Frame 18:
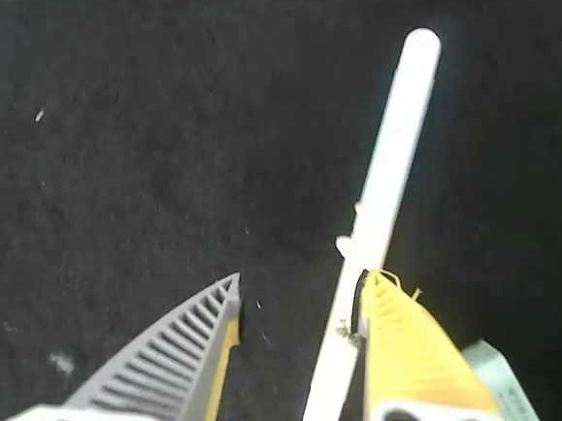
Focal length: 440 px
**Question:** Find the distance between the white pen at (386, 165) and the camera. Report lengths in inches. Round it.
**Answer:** 6 inches

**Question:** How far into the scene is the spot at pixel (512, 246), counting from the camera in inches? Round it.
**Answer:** 6 inches

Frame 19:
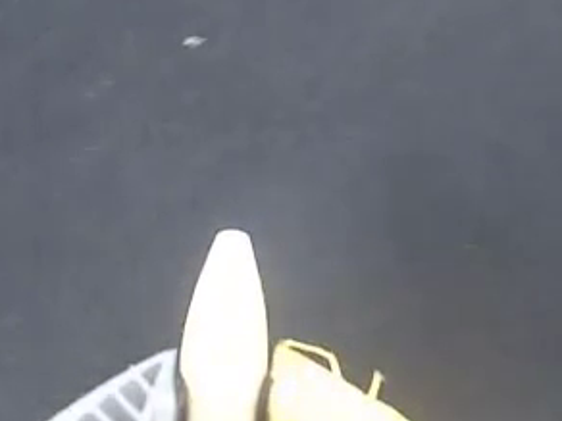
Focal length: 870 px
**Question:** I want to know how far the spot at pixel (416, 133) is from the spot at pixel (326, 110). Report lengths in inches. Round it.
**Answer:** 1 inch

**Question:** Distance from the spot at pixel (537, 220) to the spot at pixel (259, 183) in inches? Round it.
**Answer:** 3 inches

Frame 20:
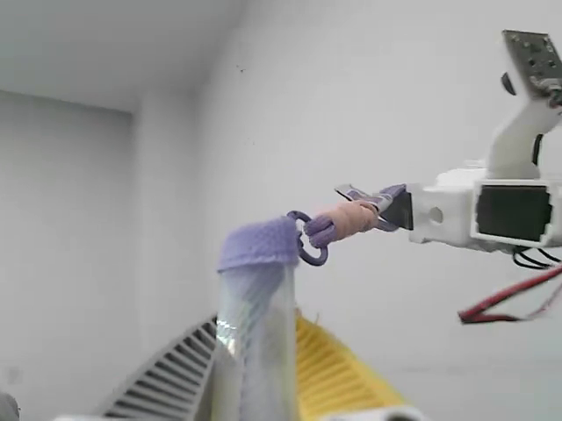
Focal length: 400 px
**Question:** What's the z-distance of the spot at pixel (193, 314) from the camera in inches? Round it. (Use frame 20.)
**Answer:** 70 inches

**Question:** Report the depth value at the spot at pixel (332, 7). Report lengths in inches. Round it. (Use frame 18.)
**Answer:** 6 inches

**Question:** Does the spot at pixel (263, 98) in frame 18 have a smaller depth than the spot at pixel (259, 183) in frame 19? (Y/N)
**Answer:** Y

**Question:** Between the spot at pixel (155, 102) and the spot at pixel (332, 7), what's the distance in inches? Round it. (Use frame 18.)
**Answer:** 3 inches

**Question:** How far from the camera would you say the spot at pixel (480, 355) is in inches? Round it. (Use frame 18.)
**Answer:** 6 inches

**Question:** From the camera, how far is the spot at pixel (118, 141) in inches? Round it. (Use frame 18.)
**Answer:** 6 inches

